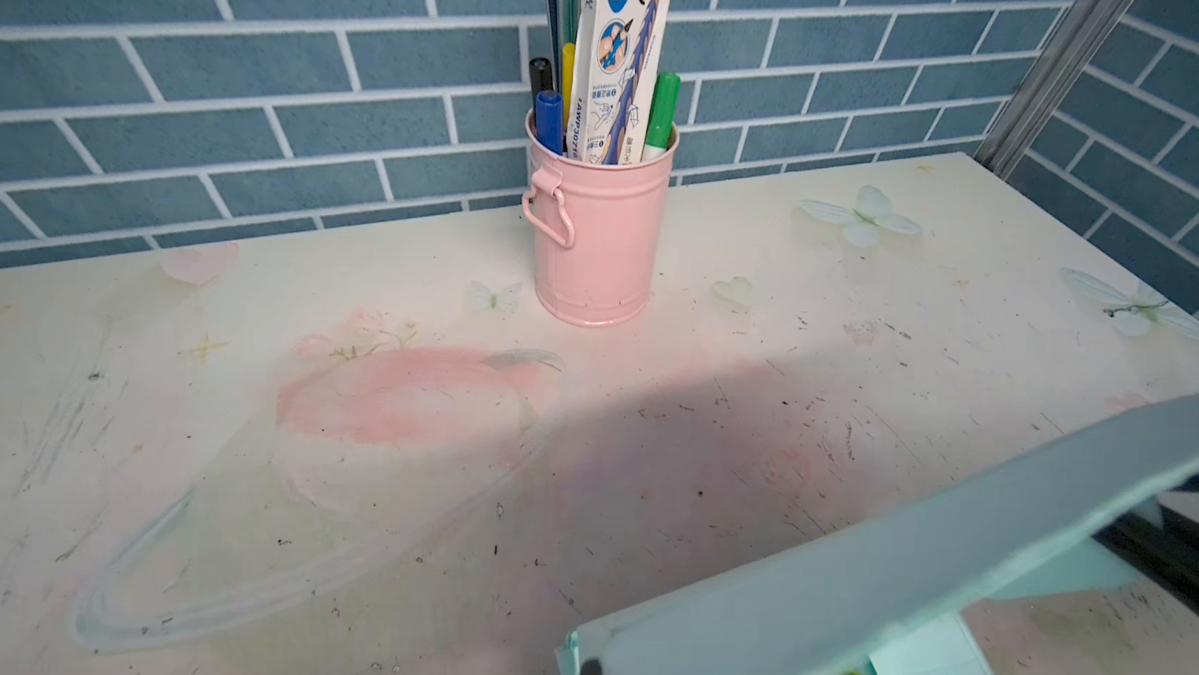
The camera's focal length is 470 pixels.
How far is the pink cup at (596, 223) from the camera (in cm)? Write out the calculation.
Real size: about 9.1 cm
Edge pixels: (526, 217), (659, 229)
Size in the image = sqrt((659 - 526)^2 + (229 - 217)^2) = 134 px
Depth = focal length * real size / size in the image = 470 * 9.1 / 134 = 31.9 cm
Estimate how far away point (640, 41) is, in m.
0.269
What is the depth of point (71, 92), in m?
0.315
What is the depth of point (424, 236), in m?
0.415
